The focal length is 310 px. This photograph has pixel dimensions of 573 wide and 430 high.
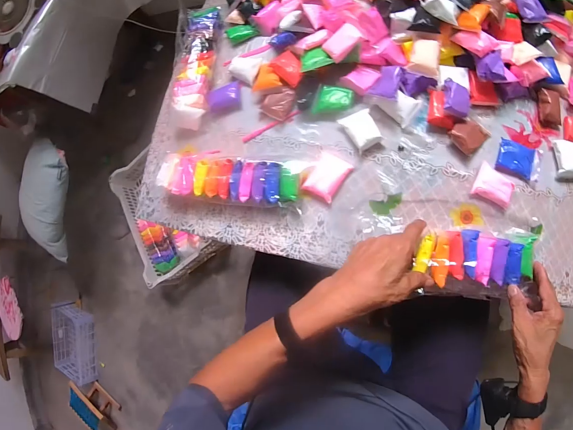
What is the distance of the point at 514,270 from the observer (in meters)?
0.34

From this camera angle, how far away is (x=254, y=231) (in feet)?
1.62

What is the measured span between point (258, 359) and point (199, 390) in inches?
3.22

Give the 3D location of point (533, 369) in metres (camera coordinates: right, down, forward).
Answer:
(0.295, 0.196, 0.261)

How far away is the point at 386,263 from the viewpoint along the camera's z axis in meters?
0.32

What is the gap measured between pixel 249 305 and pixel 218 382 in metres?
0.27

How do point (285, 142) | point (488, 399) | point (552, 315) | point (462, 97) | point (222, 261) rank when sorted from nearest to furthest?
1. point (552, 315)
2. point (488, 399)
3. point (462, 97)
4. point (285, 142)
5. point (222, 261)

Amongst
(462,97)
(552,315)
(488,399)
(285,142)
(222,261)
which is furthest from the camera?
(222,261)

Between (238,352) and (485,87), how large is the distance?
1.670ft

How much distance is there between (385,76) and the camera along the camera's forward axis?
41.5 centimetres

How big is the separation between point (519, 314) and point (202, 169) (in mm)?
507

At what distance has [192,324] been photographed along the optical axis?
3.915ft

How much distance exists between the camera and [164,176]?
19.88 inches

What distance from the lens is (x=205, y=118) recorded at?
53.9 centimetres

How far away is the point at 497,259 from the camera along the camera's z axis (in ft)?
1.13

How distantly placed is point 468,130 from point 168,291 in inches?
48.21

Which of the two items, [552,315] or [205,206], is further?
[205,206]

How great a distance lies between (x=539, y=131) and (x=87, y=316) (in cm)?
190.6

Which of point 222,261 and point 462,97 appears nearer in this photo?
point 462,97

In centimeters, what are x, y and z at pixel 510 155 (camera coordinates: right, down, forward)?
(33.0, -9.3, 37.3)

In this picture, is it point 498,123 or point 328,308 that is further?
point 498,123

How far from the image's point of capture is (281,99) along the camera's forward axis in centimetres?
48.5

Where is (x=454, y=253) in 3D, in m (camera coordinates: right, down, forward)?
(0.216, 0.050, 0.361)
